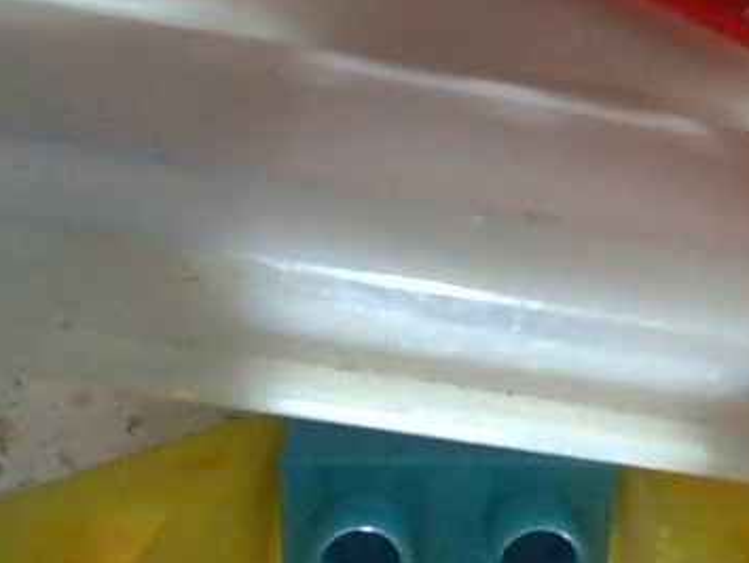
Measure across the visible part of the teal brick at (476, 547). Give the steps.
Physical size ≈ 3.1 cm
Endpoints: (284, 547), (608, 547)
Size in pixels = 608 - 284 = 324 px
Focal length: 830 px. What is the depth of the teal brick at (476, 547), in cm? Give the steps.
Distance = focal length × physical size / size in pixels = 830 × 3.1 / 324 = 7.9 cm
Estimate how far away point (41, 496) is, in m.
0.071
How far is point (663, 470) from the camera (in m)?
0.076
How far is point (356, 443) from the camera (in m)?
0.079
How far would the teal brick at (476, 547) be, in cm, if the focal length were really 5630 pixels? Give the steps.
Distance = focal length × physical size / size in pixels = 5630 × 3.1 / 324 = 53.9 cm
